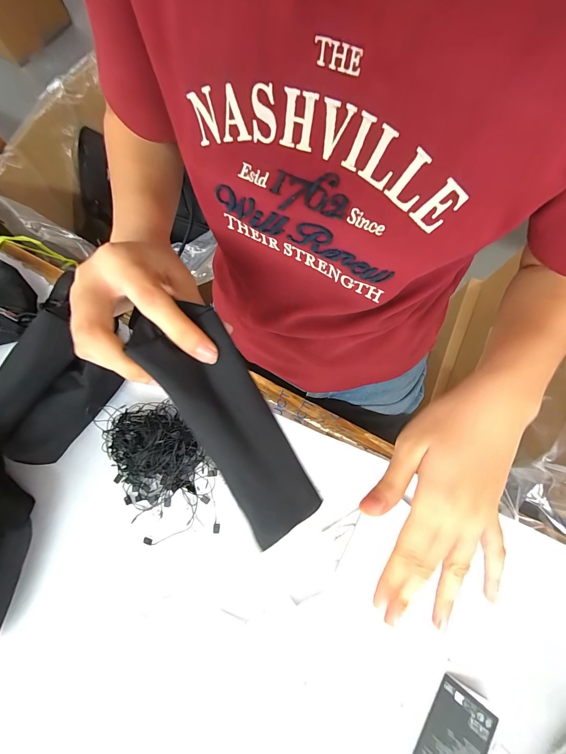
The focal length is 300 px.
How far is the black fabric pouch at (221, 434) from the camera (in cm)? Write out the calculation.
Edge pixels: (139, 314), (288, 533)
True span ≈ 16.4 cm
Span in pixels = √((288 - 139)² + (533 - 314)²) = 265 px
Distance from the camera = focal length · true span / span in pixels = 300 · 16.4 / 265 = 18.6 cm
